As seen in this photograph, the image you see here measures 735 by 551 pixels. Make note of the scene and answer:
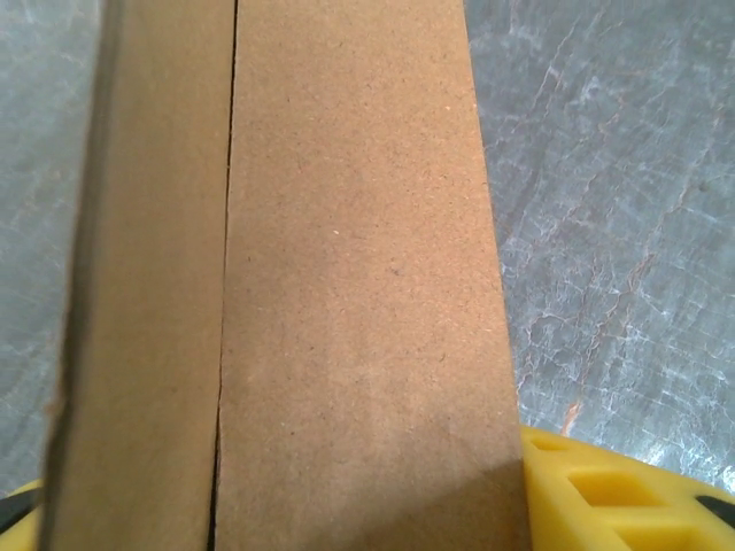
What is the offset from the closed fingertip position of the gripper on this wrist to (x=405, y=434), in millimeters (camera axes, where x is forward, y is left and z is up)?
(-23, -6, 10)

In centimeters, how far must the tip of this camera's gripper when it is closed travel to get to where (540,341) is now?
20.5

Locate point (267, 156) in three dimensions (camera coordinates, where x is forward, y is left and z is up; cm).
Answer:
(8.2, 1.7, 2.2)

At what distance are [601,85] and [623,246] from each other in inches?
5.02

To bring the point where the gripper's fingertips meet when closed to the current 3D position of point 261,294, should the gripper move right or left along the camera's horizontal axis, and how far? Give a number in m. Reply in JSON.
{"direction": "left", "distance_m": 0.018}

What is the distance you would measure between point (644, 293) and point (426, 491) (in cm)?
27.1

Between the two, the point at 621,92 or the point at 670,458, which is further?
the point at 621,92

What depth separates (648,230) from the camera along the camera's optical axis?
294 millimetres

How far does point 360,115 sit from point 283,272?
3.4 centimetres

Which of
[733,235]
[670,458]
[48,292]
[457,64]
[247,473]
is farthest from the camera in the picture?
[733,235]

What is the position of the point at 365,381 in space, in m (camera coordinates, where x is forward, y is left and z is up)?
(0.072, -0.001, -0.017)

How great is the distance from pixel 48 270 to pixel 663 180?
404mm

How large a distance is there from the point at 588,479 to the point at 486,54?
33.7cm

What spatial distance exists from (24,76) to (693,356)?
0.482m

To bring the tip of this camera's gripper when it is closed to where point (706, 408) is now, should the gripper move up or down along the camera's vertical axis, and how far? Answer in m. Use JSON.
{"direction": "down", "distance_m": 0.041}

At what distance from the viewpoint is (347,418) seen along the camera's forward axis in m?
0.070

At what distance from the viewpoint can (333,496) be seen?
67mm

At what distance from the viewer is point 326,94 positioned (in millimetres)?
86

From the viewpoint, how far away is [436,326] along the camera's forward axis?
0.076 metres

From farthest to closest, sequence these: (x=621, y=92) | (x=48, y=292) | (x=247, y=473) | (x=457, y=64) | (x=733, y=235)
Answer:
(x=621, y=92) > (x=733, y=235) > (x=48, y=292) > (x=457, y=64) > (x=247, y=473)

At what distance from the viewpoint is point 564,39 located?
34.2 centimetres

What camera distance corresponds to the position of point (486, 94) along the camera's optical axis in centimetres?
32.4

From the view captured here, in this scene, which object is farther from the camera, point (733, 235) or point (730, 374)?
point (733, 235)

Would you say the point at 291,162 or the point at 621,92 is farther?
the point at 621,92

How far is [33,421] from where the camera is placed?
24.8cm

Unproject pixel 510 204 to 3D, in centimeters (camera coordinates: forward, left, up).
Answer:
(29.7, -9.8, 4.7)

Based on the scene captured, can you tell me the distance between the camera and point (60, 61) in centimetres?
32.5
